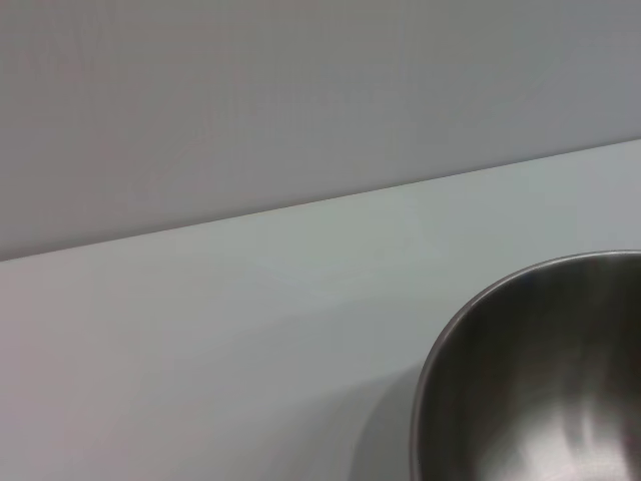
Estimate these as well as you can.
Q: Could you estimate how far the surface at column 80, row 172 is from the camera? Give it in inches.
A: I'd say 15.2 inches.
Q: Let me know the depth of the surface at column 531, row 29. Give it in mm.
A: It's about 403 millimetres away.
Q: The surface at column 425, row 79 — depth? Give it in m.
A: 0.411 metres from the camera.
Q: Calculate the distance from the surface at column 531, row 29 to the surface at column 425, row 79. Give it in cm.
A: Somewhere around 7.4 centimetres.
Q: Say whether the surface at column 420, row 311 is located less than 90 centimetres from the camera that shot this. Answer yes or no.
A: Yes.
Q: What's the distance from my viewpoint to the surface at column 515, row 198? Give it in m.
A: Close to 0.454 metres.
